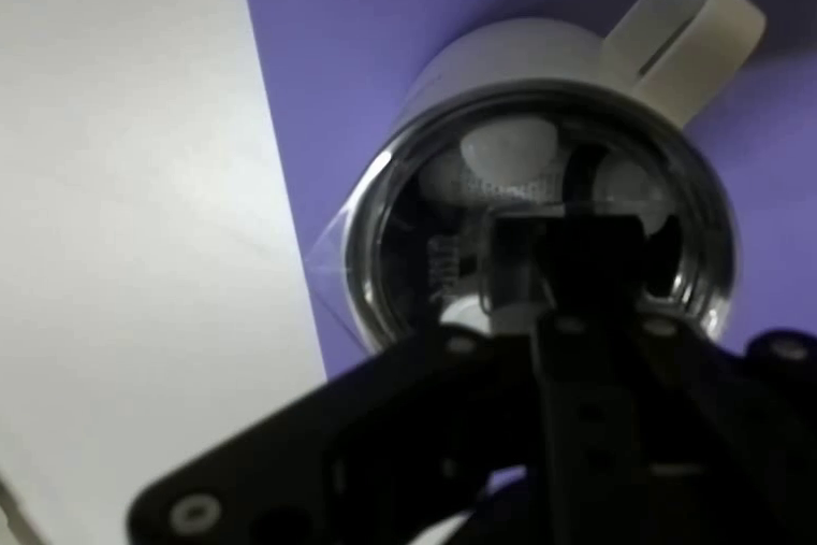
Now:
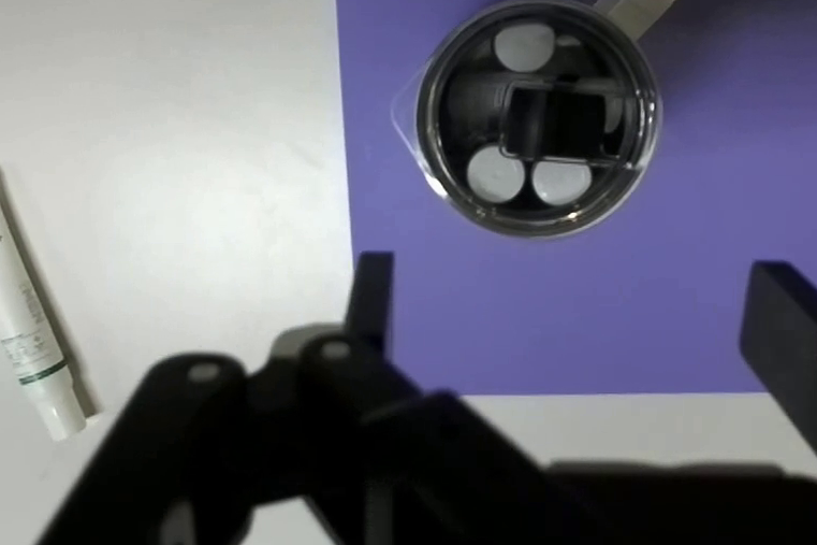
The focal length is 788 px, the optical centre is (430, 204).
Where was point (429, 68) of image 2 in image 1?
[359, 201]
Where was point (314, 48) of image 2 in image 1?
[234, 103]
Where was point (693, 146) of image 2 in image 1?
[778, 195]
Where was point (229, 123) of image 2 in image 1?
[139, 208]
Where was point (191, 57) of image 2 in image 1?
[75, 128]
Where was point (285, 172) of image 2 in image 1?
[222, 265]
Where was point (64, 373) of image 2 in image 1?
out of view
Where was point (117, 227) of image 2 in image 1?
[24, 343]
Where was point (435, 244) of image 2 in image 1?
hidden
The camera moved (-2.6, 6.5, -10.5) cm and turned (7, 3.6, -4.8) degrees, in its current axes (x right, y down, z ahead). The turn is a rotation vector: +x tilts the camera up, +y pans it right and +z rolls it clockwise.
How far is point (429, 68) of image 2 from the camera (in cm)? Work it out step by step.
In image 1: (359, 201)
Lens distortion: small
With the camera's turn undone = (359, 201) rotated by (-7, -3.6, 4.8) degrees = (305, 290)
Shift in y = 290 - 68 = 222 px
Pixels from centre = 290 - 204 = 86 px
Depth = (focal length * move down - pixels from centre * move ahead) / shift = (788 * 6.5 - 86 * (-10.5)) / 222 = (5122 - (-903)) / 222 = 6025 / 222 = 27.1 cm
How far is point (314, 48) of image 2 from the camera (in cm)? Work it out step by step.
In image 1: (234, 103)
Lens distortion: small
With the camera's turn undone = (234, 103) rotated by (-7, -3.6, 4.8) degrees = (188, 181)
Shift in y = 181 - 48 = 133 px
Pixels from centre = 181 - 204 = -23 px
Depth = (focal length * move down - pixels from centre * move ahead) / shift = (788 * 6.5 - (-23) * (-10.5)) / 133 = (5122 - 241.5) / 133 = 4880.5 / 133 = 36.7 cm
